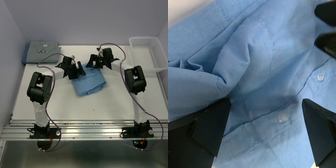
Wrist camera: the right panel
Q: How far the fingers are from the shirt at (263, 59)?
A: 4.5 centimetres away.
